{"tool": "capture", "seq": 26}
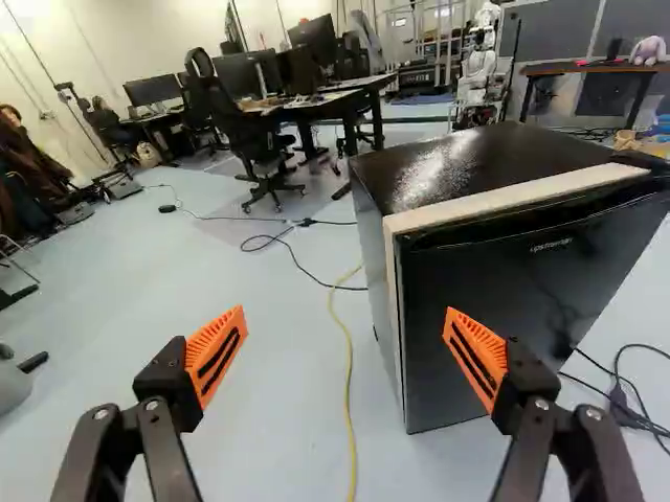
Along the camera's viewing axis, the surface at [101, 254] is 2.24 m out.
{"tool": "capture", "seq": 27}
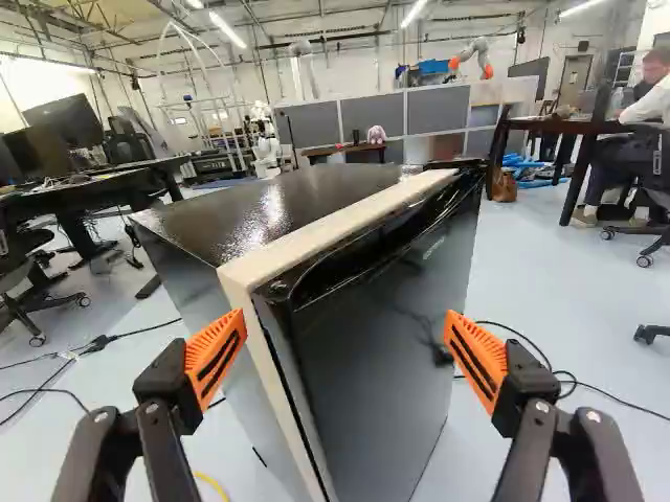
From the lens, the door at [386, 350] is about 0.30 m away.
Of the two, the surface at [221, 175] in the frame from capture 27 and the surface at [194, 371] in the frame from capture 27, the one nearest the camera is the surface at [194, 371] in the frame from capture 27.
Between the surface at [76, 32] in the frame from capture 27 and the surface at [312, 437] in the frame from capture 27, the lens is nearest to the surface at [312, 437] in the frame from capture 27.
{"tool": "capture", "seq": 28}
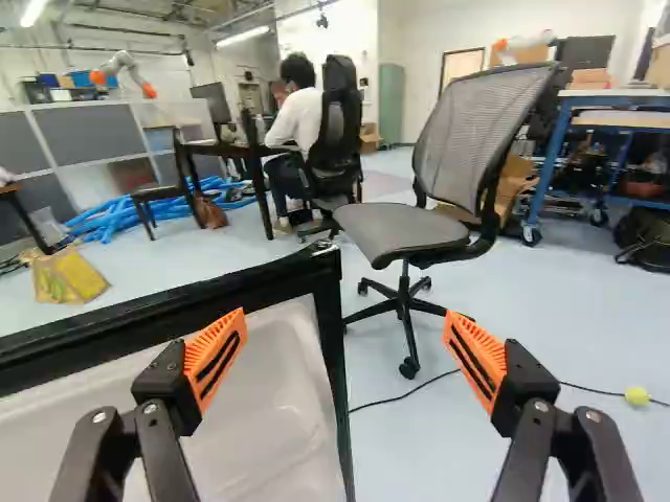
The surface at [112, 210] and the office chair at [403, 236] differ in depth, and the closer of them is the office chair at [403, 236].
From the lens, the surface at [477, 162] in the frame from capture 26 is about 0.49 m away.
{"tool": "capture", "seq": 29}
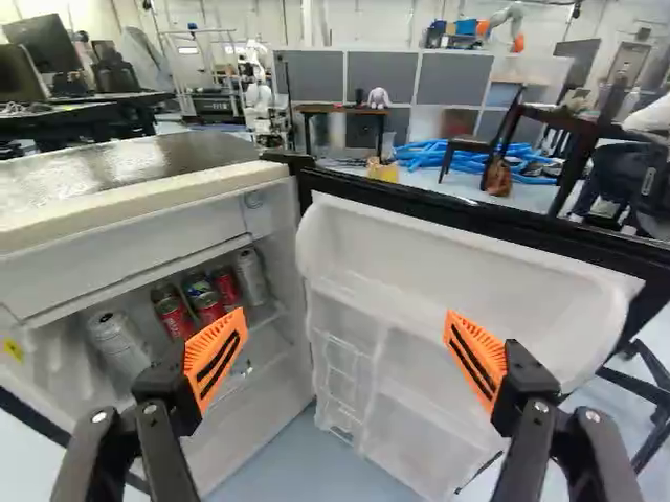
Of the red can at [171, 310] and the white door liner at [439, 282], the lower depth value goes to the white door liner.
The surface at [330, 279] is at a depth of 0.42 m.
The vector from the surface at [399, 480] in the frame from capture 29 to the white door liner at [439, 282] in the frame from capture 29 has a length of 0.69 m.
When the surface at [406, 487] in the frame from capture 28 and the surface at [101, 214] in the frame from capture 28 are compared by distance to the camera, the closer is the surface at [406, 487] in the frame from capture 28.
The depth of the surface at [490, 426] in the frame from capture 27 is 0.81 m.
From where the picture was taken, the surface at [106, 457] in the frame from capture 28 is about 0.09 m away.
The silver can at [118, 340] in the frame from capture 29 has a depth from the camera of 0.45 m.
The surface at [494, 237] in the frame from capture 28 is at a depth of 0.88 m.
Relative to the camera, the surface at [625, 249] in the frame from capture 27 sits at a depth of 1.63 m.
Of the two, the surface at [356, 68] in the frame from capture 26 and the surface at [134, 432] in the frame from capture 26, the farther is the surface at [356, 68] in the frame from capture 26.
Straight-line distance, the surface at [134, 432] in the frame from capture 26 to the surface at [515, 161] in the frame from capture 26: 0.61 m.
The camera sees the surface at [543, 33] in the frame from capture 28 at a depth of 3.36 m.
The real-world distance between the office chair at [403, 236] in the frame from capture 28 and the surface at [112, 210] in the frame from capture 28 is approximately 3.12 m.
